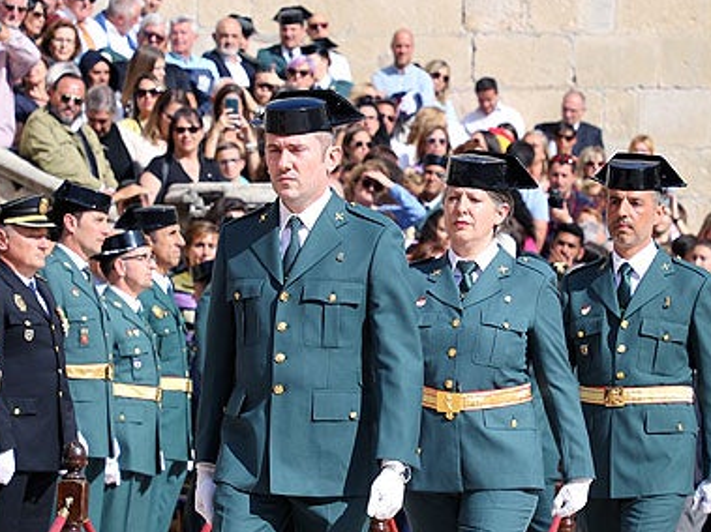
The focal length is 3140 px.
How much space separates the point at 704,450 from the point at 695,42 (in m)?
13.1

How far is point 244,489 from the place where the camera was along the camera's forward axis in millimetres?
8415

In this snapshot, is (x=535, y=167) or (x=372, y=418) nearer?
(x=372, y=418)

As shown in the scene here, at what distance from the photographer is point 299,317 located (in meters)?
8.51

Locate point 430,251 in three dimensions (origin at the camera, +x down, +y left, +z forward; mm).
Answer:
(-59, -317, 13265)

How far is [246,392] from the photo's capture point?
8.54 meters

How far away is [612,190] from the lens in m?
10.2

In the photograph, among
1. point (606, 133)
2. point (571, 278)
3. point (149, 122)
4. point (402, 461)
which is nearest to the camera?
point (402, 461)

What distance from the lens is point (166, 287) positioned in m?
13.5

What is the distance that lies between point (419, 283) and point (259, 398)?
1078mm

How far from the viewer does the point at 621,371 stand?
10212 mm

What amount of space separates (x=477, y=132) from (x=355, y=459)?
12701 mm

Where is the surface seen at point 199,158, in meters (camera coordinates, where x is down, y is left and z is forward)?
(-0.58, 0.84, 17.04)

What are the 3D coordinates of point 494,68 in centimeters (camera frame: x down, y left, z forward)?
(-149, -104, 2357)

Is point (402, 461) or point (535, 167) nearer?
point (402, 461)

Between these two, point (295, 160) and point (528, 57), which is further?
point (528, 57)

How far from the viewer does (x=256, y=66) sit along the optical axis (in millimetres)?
20641

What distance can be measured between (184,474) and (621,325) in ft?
12.3

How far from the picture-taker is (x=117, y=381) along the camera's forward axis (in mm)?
12811

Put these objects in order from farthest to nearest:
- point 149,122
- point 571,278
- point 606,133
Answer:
1. point 606,133
2. point 149,122
3. point 571,278

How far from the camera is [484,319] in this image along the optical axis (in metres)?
9.50

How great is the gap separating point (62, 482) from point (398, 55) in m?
10.3

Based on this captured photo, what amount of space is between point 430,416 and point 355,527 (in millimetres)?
911
